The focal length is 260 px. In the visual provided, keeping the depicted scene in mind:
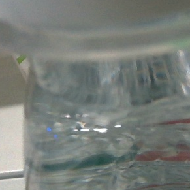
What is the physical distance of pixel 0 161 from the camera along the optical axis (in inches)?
13.64

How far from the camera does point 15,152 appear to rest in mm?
351

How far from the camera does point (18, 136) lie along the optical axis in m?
0.378

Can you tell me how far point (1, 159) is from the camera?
0.349 meters
